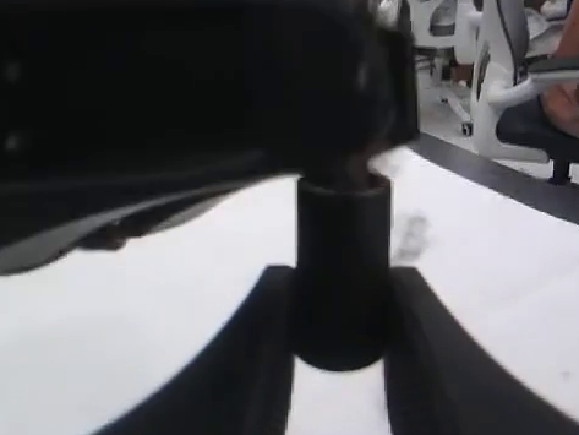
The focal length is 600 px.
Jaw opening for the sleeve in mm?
18 mm

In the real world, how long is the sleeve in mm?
33 mm

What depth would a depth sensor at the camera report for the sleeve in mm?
106 mm

